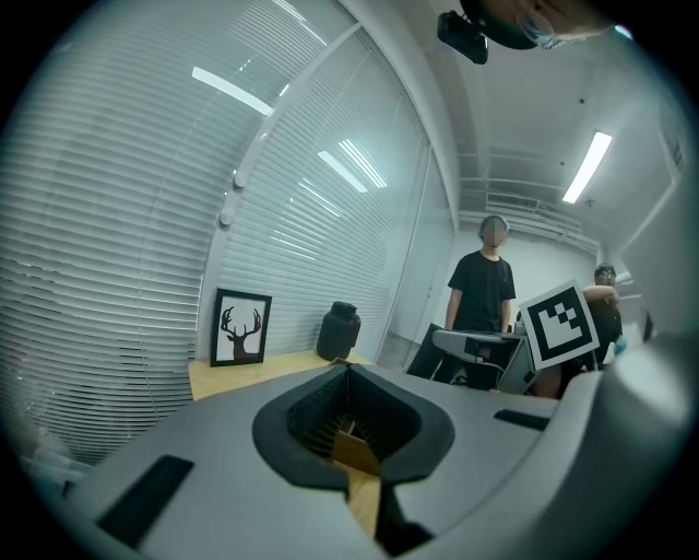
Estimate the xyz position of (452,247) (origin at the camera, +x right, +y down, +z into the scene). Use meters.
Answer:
(1.945, -0.614, 2.788)

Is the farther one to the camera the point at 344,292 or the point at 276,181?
the point at 344,292

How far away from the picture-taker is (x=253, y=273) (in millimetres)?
441

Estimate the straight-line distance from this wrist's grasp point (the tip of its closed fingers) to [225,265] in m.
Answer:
0.440

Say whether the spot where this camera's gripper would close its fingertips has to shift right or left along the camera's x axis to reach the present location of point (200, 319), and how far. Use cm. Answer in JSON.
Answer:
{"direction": "left", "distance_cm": 37.7}

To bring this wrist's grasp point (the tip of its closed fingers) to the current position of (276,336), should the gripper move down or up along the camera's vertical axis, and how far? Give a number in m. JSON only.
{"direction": "down", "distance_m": 0.143}

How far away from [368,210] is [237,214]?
57.1 centimetres

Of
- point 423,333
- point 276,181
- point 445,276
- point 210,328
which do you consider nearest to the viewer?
point 210,328

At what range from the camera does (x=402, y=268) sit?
1179mm

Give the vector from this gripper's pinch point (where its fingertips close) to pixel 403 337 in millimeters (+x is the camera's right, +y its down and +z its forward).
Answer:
(552, 541, 1505)

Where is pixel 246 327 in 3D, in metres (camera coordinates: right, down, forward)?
(-0.284, 0.130, 0.401)

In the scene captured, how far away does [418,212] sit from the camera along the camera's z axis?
1.189 m

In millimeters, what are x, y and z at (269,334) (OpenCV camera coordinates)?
(-271, 182, 510)

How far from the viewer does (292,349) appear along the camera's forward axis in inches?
23.38

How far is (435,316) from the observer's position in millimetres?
2877

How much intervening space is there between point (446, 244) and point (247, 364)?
2.643 m

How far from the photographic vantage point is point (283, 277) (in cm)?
51.5

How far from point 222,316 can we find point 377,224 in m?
0.775

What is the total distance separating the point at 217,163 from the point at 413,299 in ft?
5.356

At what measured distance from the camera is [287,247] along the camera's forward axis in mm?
504

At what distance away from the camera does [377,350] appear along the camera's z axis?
1201mm

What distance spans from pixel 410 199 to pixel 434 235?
78.7 cm

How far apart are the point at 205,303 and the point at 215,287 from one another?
48 mm

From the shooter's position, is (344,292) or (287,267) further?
(344,292)

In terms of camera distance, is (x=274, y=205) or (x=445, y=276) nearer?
(x=274, y=205)

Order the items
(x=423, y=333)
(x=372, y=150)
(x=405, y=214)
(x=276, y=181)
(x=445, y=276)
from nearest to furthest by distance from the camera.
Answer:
1. (x=276, y=181)
2. (x=372, y=150)
3. (x=405, y=214)
4. (x=423, y=333)
5. (x=445, y=276)

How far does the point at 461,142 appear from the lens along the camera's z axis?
1770 mm
